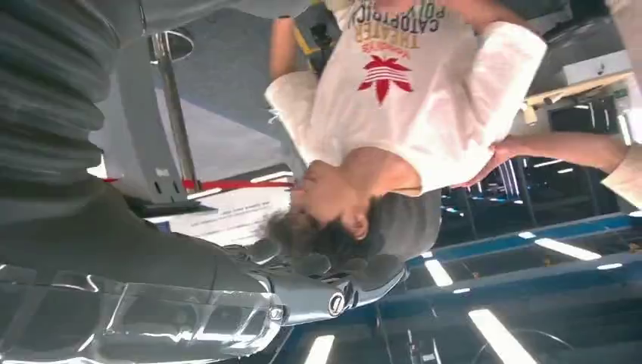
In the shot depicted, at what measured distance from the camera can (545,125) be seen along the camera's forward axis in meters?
2.74

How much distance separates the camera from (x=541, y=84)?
2370mm

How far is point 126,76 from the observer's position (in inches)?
49.84
